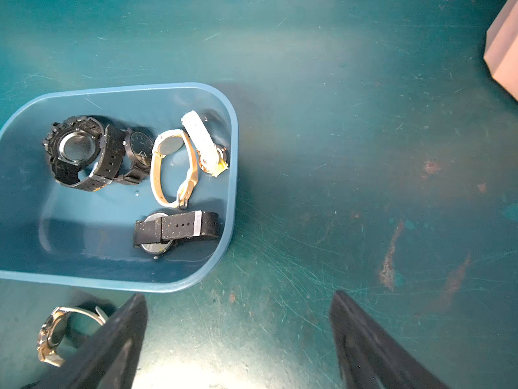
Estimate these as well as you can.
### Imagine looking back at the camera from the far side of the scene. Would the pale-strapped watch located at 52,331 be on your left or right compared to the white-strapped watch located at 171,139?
right

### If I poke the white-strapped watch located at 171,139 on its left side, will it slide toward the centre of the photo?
yes

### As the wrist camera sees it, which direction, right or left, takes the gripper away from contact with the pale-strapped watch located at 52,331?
right

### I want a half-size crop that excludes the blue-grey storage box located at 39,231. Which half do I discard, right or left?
left

